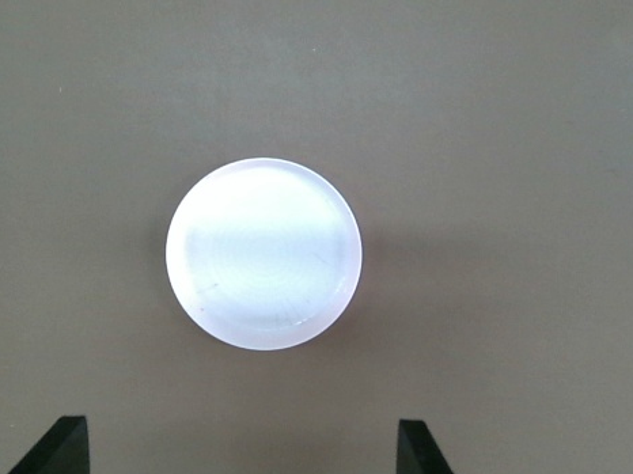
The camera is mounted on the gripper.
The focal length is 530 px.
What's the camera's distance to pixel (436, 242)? 521 mm
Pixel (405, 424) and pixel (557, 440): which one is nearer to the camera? pixel (405, 424)
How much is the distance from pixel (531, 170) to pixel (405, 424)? 418 mm
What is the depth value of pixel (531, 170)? 515 mm
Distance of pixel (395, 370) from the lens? 539 mm
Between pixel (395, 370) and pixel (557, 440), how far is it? 188 mm
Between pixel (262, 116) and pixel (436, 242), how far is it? 207 mm
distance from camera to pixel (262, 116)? 494 mm
